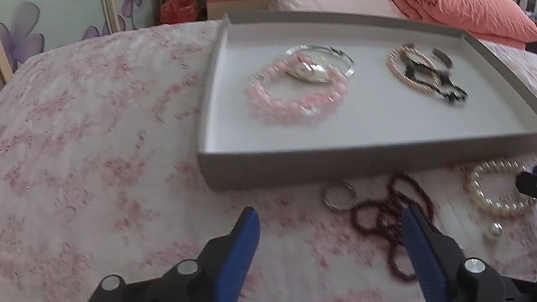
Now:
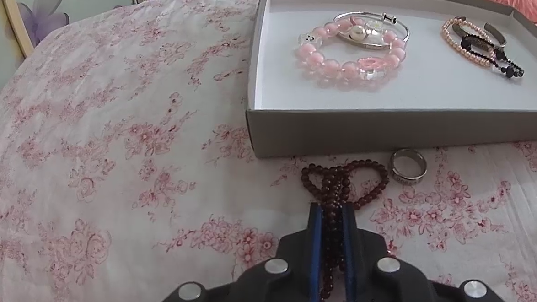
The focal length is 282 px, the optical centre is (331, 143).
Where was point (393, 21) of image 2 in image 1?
[340, 53]
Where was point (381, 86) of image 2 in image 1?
[321, 122]
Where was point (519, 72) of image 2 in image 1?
[462, 96]
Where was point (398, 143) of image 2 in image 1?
[334, 174]
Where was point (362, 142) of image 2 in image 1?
[296, 175]
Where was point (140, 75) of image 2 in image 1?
[112, 112]
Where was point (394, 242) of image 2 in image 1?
[324, 260]
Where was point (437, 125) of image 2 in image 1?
[364, 158]
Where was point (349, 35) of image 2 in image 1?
[295, 72]
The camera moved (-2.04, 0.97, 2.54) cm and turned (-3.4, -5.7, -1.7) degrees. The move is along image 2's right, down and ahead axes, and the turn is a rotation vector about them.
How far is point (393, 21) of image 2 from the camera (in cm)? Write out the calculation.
In image 1: (340, 53)
Lens distortion: too large to triangulate
Estimated depth ≈ 25.6 cm
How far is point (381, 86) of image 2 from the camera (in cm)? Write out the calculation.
In image 1: (321, 122)
Lens distortion: small
Without the rotation = (321, 122) rotated by (3.4, 5.7, 1.7) degrees = (350, 105)
Disparity in x = 350 − 381 = -31 px
Pixels from centre = 350 − 331 = 19 px
Depth = (focal length × move right − pixels from centre × move ahead) ÷ disparity = (282 × (-2.04) − 19 × 2.54) ÷ (-31) = (-575.28 − 48.26) ÷ (-31) = -623.54 ÷ (-31) = 20.1 cm
